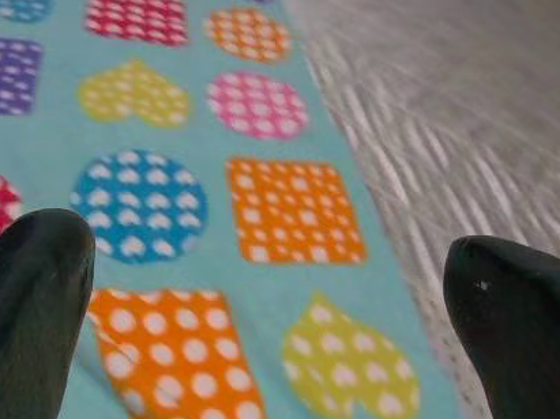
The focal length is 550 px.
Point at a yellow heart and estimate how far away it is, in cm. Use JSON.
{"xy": [342, 363], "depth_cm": 46.0}
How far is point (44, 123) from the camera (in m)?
0.556
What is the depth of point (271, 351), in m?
0.451
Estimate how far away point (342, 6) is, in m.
0.920
